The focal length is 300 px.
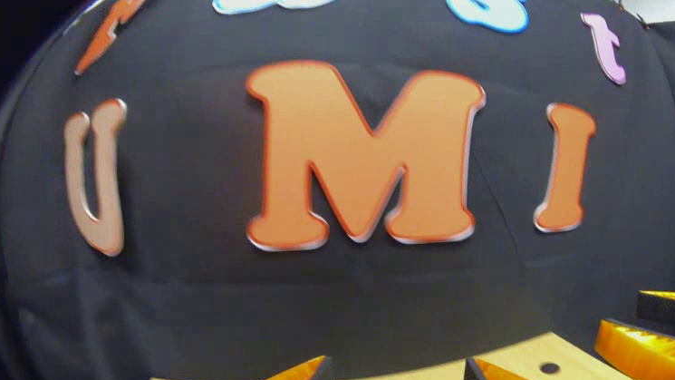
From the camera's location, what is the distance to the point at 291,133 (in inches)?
17.30

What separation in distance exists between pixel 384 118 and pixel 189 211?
14.18 inches

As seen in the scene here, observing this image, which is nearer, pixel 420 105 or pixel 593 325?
pixel 420 105

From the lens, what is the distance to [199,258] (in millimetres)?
462

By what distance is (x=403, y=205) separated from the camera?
47.1cm

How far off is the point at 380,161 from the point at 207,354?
1.860 feet

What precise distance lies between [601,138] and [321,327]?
2.708 feet

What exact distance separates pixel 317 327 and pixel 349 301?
92 mm

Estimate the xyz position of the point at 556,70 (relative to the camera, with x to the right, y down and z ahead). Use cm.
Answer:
(45.0, -33.6, 45.9)

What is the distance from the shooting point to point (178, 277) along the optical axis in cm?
46.6

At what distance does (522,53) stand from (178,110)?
25.47 inches

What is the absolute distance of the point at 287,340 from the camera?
1.633ft

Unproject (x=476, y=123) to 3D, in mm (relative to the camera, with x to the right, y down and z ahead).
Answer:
(237, -143, 464)

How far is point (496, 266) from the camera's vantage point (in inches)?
20.10

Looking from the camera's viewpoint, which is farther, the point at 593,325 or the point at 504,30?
the point at 593,325

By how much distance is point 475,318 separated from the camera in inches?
20.76

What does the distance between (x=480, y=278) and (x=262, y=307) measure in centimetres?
43.9

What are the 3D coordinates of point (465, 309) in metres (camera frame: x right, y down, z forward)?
(0.266, 0.285, 0.520)

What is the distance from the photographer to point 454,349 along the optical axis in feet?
1.761

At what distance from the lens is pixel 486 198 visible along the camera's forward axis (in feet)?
1.593
